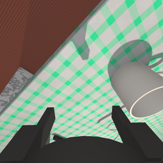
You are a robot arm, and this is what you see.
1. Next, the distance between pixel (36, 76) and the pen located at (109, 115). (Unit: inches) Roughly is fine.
10 in
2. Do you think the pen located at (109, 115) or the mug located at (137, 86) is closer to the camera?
The mug
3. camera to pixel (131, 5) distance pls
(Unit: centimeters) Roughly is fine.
14 cm
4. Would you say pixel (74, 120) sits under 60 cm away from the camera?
Yes
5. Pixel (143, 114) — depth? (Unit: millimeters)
196 mm
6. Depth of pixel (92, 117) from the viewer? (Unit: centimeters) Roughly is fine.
31 cm
